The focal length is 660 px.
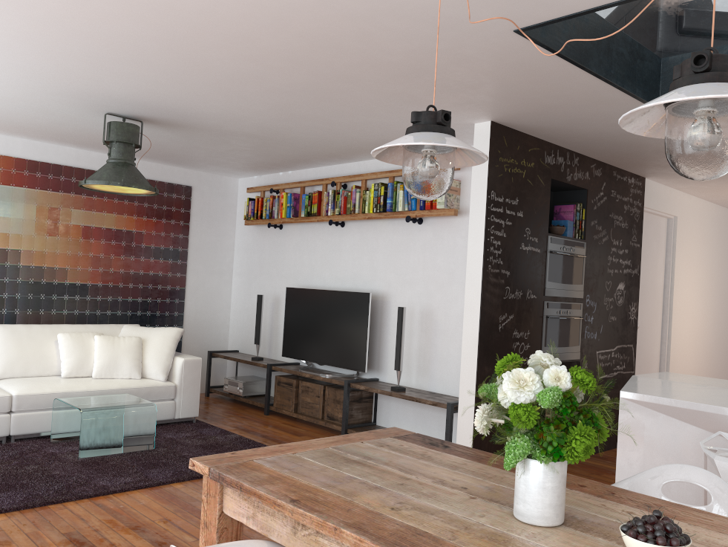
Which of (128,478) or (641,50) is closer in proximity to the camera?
(641,50)

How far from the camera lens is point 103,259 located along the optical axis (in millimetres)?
6700

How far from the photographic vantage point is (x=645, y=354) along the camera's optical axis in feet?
21.4

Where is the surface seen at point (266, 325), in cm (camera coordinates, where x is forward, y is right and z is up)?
(721, -106, -56)

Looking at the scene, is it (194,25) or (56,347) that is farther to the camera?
(56,347)

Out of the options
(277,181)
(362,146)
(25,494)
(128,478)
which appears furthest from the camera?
(277,181)

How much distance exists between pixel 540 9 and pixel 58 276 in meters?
5.34

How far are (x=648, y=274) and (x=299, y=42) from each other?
4666mm

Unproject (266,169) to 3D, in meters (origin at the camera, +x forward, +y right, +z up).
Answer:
(7.05, -1.04, 1.11)

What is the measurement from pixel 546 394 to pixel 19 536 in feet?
9.34

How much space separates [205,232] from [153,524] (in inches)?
175

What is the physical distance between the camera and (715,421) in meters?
3.02

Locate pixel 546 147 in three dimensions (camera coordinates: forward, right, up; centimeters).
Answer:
(499, 139, 96)

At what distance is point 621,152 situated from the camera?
5.22 metres

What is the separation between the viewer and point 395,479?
6.61 ft

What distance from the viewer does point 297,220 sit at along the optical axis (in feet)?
21.9

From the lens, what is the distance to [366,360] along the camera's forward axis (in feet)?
18.9

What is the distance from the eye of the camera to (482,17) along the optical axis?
2837 mm

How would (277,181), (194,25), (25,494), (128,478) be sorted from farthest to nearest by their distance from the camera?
1. (277,181)
2. (128,478)
3. (25,494)
4. (194,25)

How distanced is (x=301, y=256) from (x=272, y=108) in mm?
2465

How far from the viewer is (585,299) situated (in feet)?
18.0

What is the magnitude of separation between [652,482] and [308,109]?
3148mm

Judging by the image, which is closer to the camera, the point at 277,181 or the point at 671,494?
the point at 671,494
